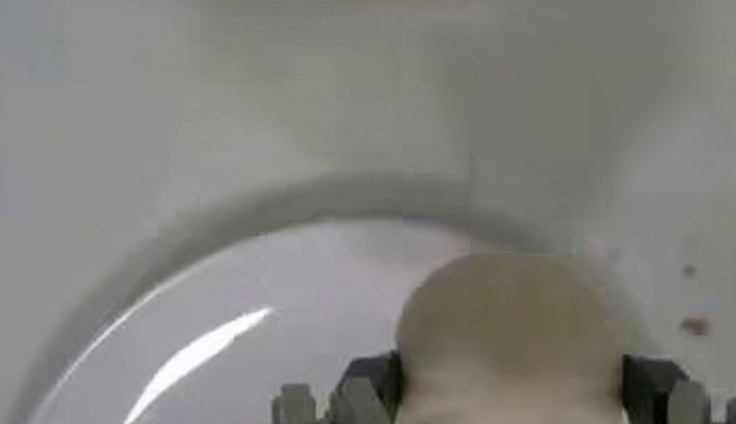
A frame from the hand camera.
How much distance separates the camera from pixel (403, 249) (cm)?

~32.3 cm

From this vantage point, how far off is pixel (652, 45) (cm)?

~36.1 cm

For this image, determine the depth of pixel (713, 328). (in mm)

~348 mm

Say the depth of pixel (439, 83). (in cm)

~35.7 cm

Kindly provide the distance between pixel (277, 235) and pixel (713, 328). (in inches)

~9.0 in

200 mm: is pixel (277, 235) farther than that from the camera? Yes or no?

yes

